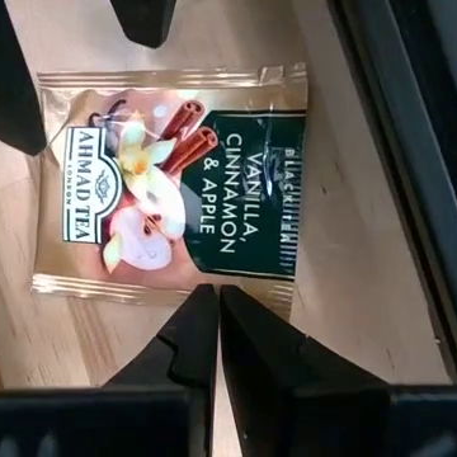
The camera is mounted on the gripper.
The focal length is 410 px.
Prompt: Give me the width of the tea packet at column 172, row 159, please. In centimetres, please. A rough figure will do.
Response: Roughly 7 centimetres

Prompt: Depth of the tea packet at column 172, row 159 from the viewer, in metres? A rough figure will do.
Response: Roughly 0.11 metres

